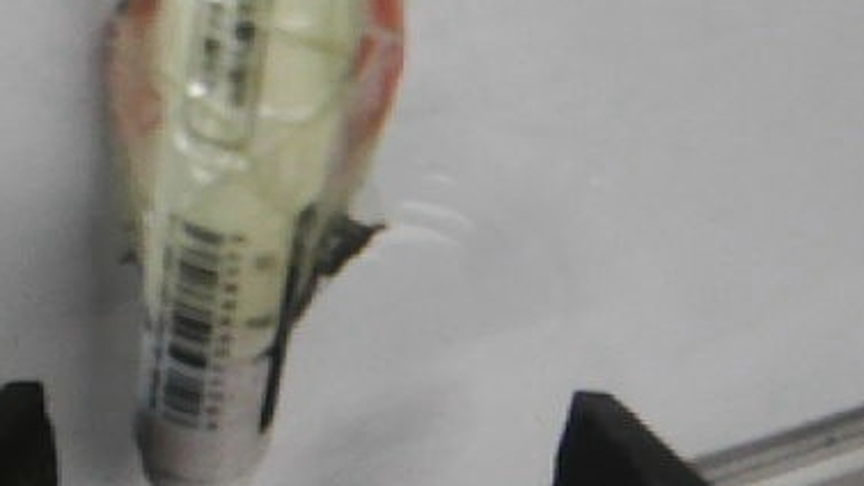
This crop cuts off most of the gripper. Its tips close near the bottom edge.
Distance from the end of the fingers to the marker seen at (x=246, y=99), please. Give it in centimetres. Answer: That's about 4.4 centimetres.
